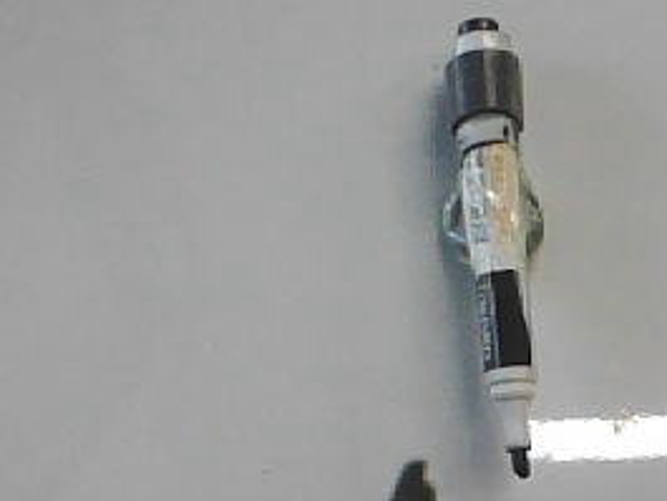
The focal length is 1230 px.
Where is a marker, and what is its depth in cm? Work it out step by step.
Pixel: (492, 212)
Endpoints: (493, 21), (493, 404)
Span in pixels = 404 - 21 = 383 px
Physical span ≈ 11.2 cm
Distance = focal length · physical span / span in pixels = 1230 · 11.2 / 383 = 36.0 cm
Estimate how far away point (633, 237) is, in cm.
37.8
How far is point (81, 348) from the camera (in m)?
0.38
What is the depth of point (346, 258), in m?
0.38
